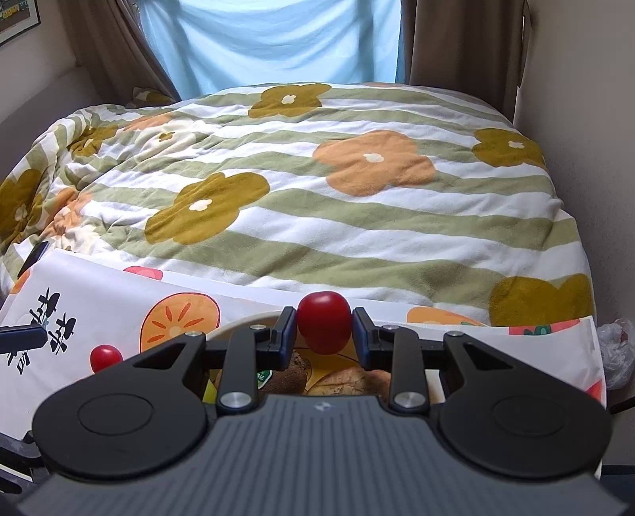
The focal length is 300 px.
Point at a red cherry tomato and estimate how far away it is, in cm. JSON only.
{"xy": [324, 322], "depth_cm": 13.2}
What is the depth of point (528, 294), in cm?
39.8
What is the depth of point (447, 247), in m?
0.481
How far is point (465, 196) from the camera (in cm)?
56.9
